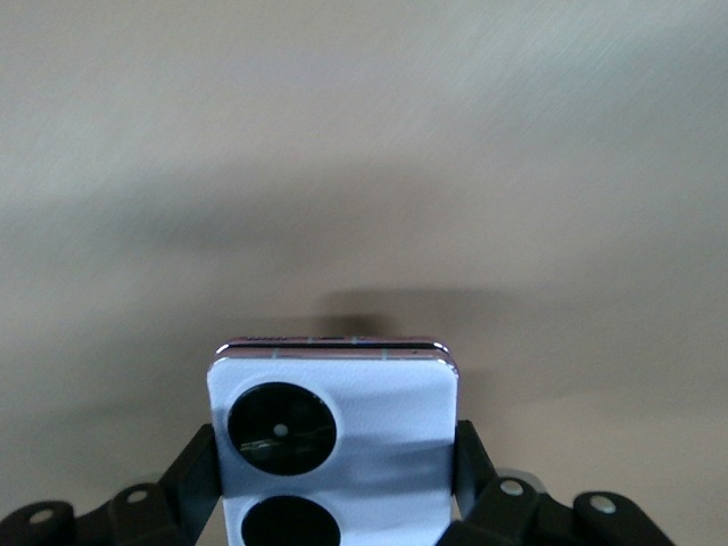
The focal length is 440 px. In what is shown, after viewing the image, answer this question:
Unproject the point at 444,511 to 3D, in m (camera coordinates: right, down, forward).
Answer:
(0.025, 0.077, 0.142)

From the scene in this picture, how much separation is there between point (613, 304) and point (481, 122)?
0.087 metres

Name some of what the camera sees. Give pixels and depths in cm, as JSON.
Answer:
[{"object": "phone", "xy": [336, 444], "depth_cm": 13.9}]

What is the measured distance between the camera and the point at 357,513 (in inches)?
5.67

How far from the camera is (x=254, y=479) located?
0.463ft

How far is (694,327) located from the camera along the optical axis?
17.0 centimetres

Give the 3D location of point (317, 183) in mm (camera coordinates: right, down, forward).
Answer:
(-18, -34, 163)

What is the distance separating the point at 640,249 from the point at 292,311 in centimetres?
13.5

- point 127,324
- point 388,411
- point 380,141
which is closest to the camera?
point 388,411

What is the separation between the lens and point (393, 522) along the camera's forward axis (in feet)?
0.474

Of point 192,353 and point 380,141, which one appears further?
point 192,353

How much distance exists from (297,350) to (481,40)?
118mm

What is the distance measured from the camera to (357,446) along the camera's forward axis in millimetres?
139

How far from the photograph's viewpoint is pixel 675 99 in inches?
5.81

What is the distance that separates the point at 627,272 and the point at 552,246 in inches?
1.22

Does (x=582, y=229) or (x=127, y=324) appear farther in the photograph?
(x=127, y=324)

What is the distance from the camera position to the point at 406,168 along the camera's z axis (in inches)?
6.27

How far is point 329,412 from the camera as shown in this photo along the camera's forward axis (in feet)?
0.444
